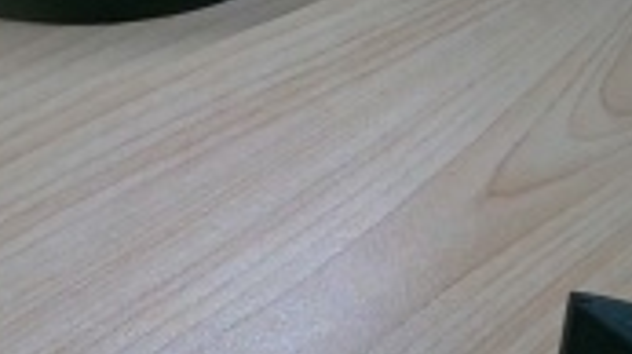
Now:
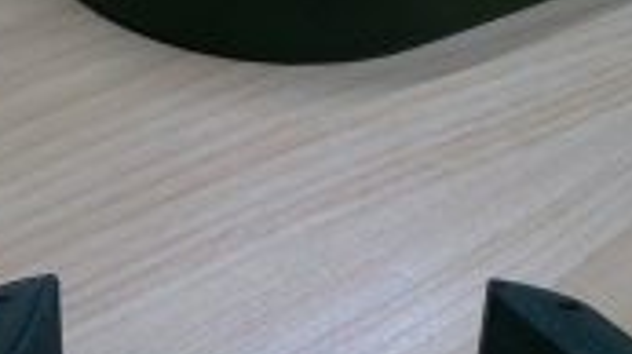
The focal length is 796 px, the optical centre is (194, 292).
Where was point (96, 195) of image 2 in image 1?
out of view
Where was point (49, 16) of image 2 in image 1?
out of view
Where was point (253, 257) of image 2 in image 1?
[65, 226]
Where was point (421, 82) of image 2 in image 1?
[250, 27]
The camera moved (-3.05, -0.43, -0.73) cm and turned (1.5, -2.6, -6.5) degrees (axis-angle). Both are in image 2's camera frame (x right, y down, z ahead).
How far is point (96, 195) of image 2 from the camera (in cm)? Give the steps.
Same point in image 1: out of view, so can't triangulate
Depth by eye ≈ 18.3 cm
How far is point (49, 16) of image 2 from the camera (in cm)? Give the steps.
Same point in image 1: out of view, so can't triangulate
Depth by eye ≈ 22.8 cm
